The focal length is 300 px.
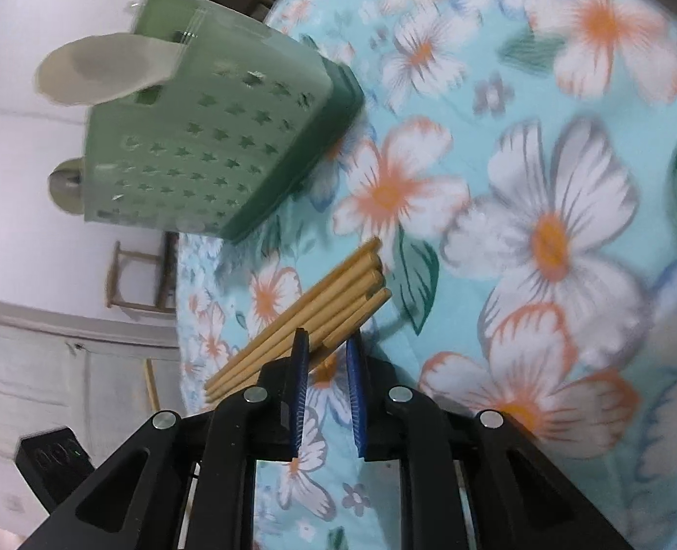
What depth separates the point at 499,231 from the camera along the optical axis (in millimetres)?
85

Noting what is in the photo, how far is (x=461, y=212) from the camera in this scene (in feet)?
0.318

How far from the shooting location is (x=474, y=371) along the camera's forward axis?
0.284ft

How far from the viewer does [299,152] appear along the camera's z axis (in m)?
0.174

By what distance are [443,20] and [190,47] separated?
0.396 ft

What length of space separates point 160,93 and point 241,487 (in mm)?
157

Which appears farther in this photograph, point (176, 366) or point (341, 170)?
point (176, 366)

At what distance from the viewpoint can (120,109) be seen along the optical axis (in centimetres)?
10.1

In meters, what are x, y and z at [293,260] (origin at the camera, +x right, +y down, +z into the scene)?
(-0.027, -0.008, 0.176)

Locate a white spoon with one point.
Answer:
(100,70)

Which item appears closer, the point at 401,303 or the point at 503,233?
the point at 503,233

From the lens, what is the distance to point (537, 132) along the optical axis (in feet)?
0.241

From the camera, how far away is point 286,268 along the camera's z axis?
0.594 ft

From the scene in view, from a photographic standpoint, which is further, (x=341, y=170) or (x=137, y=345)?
(x=137, y=345)

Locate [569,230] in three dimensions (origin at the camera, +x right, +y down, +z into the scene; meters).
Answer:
(0.066, -0.012, 0.066)

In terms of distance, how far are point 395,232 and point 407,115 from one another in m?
0.056

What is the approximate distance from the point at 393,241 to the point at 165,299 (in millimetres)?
1593

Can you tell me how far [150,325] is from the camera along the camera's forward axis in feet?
4.778
